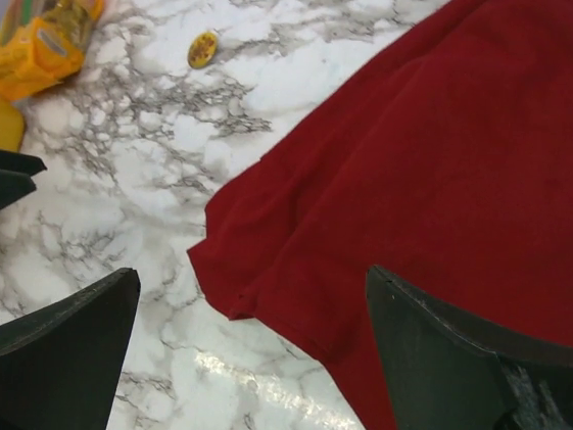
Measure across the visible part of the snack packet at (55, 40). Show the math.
Real span ≈ 11.3 cm
Endpoints: (2, 22), (85, 51)
Span in the image = √((85 - 2)² + (51 - 22)²) = 88 px
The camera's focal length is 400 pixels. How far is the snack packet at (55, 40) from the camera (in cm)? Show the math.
Depth = focal length · real span / span in the image = 400 · 11.3 / 88 = 51.4 cm
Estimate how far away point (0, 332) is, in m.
0.087
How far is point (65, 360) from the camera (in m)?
0.096
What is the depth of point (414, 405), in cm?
10.2
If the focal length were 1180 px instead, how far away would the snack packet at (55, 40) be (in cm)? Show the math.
Depth = focal length · real span / span in the image = 1180 · 11.3 / 88 = 151.5 cm
